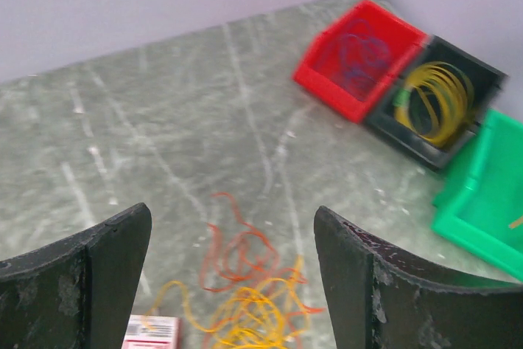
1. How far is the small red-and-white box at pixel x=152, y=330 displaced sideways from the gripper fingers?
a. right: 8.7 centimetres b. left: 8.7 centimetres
b.
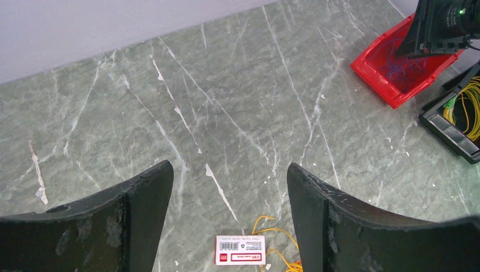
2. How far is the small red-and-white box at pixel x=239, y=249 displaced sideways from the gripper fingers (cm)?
Right: 0.6 centimetres.
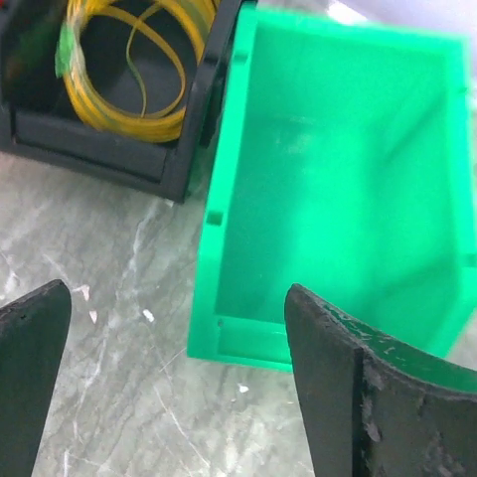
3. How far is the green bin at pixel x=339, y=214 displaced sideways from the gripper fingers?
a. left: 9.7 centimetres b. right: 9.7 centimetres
b.
